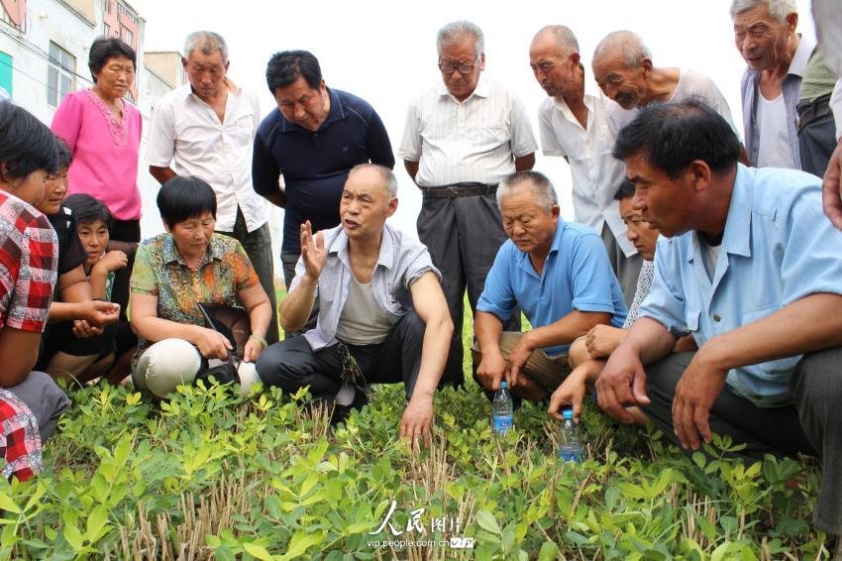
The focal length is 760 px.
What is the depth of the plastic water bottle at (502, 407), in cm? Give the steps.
Opposite edges: (503, 381), (502, 433)
Actual size ≈ 29.2 cm
Size in the image = sqrt((503 - 502)^2 + (433 - 381)^2) = 52 px
Distance = focal length * actual size / size in the image = 760 * 29.2 / 52 = 426.8 cm
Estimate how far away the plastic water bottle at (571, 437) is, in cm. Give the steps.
Opposite edges: (570, 406), (570, 461)
Actual size ≈ 25.9 cm
Size in the image = 461 - 406 = 55 px
Distance = focal length * actual size / size in the image = 760 * 25.9 / 55 = 357.9 cm
